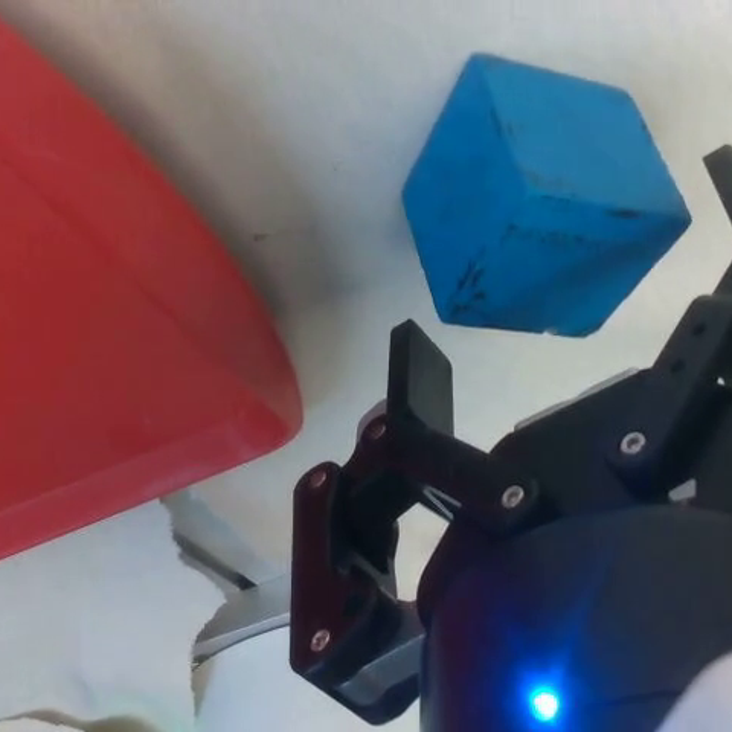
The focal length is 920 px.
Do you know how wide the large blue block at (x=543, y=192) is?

~7.5 centimeters.

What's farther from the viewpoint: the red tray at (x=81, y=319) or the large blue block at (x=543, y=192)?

The red tray.

